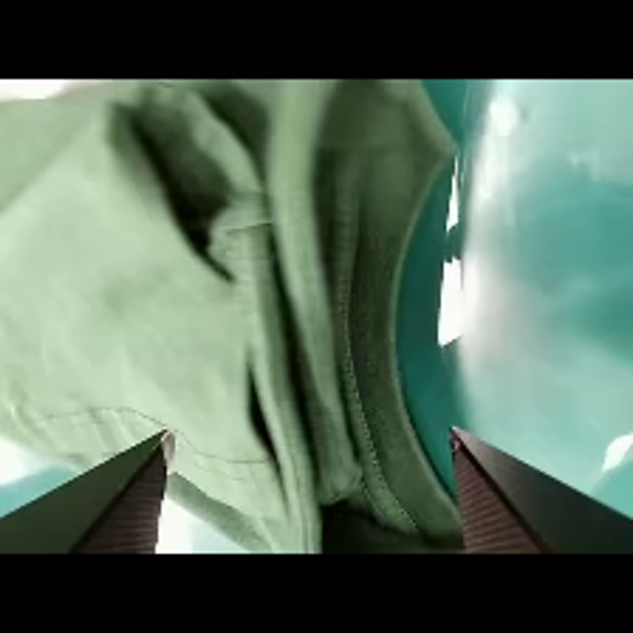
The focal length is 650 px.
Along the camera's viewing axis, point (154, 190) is 8.7 inches out.
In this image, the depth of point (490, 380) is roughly 8.8 inches.
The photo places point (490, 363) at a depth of 8.7 inches.
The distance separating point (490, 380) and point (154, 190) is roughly 5.2 inches.
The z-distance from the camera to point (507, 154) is 7.5 inches.
